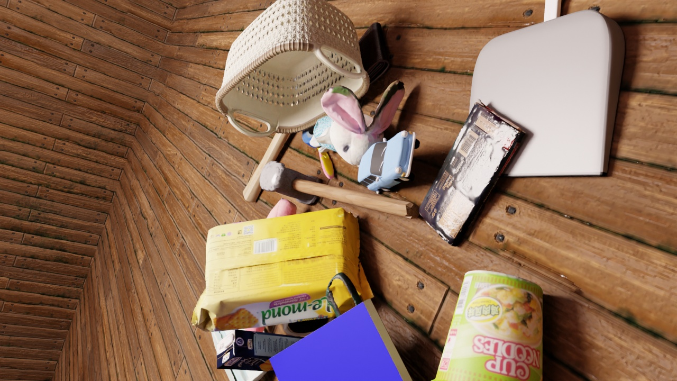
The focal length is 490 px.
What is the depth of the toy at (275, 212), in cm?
82.4
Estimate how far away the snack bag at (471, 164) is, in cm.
54.9
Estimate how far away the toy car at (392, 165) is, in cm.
63.6
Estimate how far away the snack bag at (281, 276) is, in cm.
68.4
